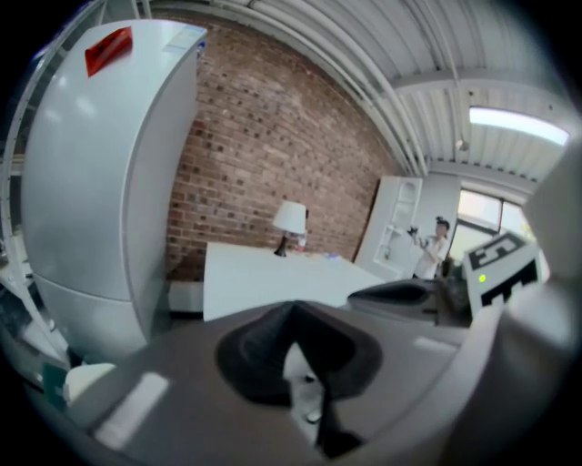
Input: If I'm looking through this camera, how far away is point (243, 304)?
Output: Roughly 15.2 inches.
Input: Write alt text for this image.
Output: A fisheye view from a gripper shows a room with a brick wall, a tall pale fridge-like cabinet, a white surface with a lamp, and a person in the background.
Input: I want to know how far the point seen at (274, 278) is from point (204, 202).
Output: Roughly 25.5 inches.
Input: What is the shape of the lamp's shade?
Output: A tapered cone with a flat top
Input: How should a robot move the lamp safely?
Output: Grip it gently by its dark base or stem, keep it upright, and avoid squeezing the shade.
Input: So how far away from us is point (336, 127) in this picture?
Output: Roughly 43.7 inches.
